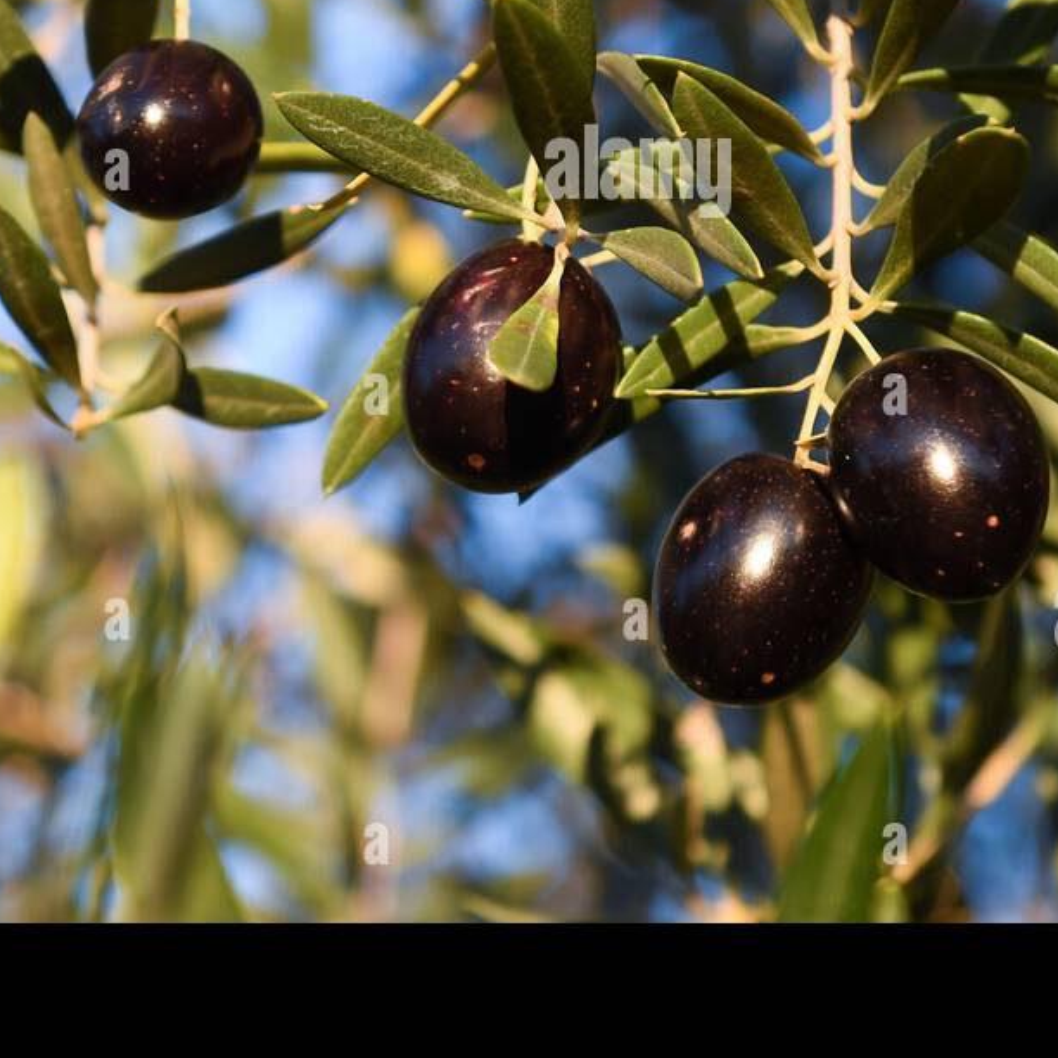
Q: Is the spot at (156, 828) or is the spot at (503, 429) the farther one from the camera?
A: the spot at (156, 828)
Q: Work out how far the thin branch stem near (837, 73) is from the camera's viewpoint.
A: 247 mm
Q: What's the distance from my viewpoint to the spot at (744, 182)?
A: 240 mm
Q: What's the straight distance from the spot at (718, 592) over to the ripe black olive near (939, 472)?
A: 23 mm
